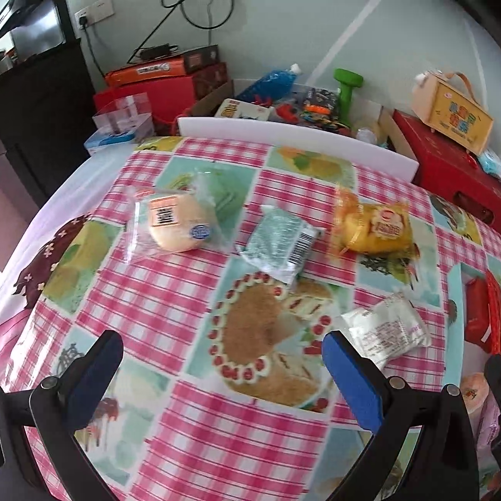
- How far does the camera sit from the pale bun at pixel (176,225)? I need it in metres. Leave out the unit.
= 0.205
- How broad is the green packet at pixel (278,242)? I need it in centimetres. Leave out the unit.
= 5.3
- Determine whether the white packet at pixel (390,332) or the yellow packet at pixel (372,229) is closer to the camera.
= white packet
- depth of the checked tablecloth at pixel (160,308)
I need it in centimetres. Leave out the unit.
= 20.3
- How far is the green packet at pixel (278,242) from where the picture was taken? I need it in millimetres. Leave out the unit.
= 198
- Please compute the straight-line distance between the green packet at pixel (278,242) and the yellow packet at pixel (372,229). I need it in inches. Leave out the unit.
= 3.5
